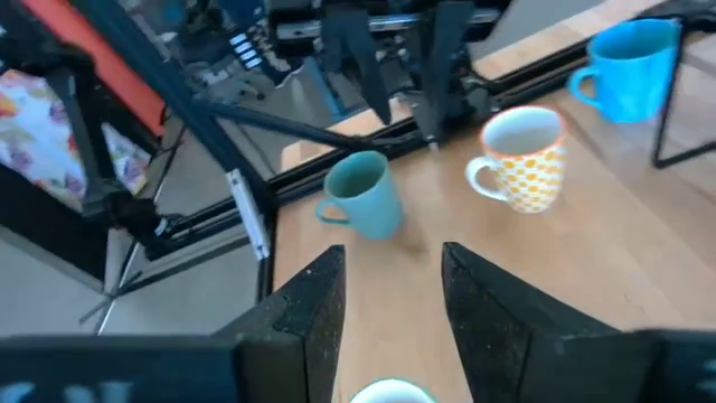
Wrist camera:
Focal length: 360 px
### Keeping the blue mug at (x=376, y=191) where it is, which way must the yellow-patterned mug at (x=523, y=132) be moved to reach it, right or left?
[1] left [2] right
[1] left

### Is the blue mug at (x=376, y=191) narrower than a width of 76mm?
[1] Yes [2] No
[2] No

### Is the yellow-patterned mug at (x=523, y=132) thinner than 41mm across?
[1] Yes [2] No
[2] No

